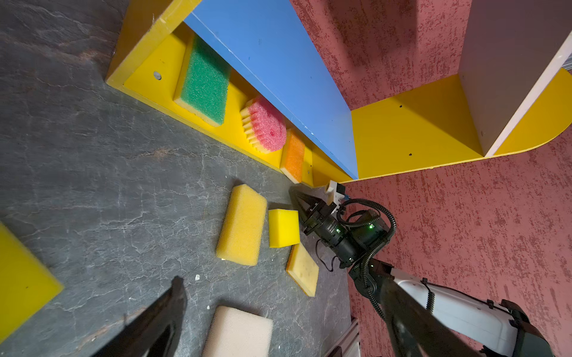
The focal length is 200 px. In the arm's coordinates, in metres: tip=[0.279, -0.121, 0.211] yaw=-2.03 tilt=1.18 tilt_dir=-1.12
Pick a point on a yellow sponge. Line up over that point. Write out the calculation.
Yellow sponge: at (241, 233)
Where the gripper would land: (110, 275)
Offset right in the picture ≈ 0.148 m
Offset up in the picture ≈ 0.048 m
Picture right, in the arm's axes = (cos(yaw), sin(yaw)) = (cos(-2.03), sin(-2.03)) = (-0.443, -0.896)
Picture up, in the arm's axes = (-sin(yaw), cos(yaw)) = (0.896, -0.443)
Move = offset right * picture right + offset up * picture up = 0.148 * (-0.443, -0.896) + 0.048 * (0.896, -0.443) = (-0.023, -0.154) m
Target = tip + move = (0.279, -0.121) + (-0.023, -0.154) = (0.256, -0.275) m
Distance to move = sqrt((-0.023)^2 + (-0.154)^2) = 0.156 m
Lined up to begin with (within 0.02 m)? 0.156 >= 0.02, so no
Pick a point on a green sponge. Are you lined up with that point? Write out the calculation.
Green sponge: at (201, 89)
Where the gripper would land: (110, 275)
Offset right in the picture ≈ 0.041 m
Offset up in the picture ≈ 0.227 m
Picture right, in the arm's axes = (cos(yaw), sin(yaw)) = (cos(-2.03), sin(-2.03)) = (-0.443, -0.896)
Picture up, in the arm's axes = (-sin(yaw), cos(yaw)) = (0.896, -0.443)
Move = offset right * picture right + offset up * picture up = 0.041 * (-0.443, -0.896) + 0.227 * (0.896, -0.443) = (0.185, -0.137) m
Target = tip + move = (0.279, -0.121) + (0.185, -0.137) = (0.464, -0.258) m
Distance to move = sqrt(0.185^2 + (-0.137)^2) = 0.230 m
Lined up (within 0.02 m)? 0.230 >= 0.02, so no
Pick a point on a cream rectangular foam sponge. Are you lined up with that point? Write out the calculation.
Cream rectangular foam sponge: at (241, 331)
Where the gripper would land: (110, 275)
Offset right in the picture ≈ 0.163 m
Offset up in the picture ≈ -0.078 m
Picture right, in the arm's axes = (cos(yaw), sin(yaw)) = (cos(-2.03), sin(-2.03)) = (-0.443, -0.896)
Picture up, in the arm's axes = (-sin(yaw), cos(yaw)) = (0.896, -0.443)
Move = offset right * picture right + offset up * picture up = 0.163 * (-0.443, -0.896) + (-0.078) * (0.896, -0.443) = (-0.142, -0.111) m
Target = tip + move = (0.279, -0.121) + (-0.142, -0.111) = (0.137, -0.232) m
Distance to move = sqrt((-0.142)^2 + (-0.111)^2) = 0.180 m
Lined up (within 0.02 m)? 0.180 >= 0.02, so no
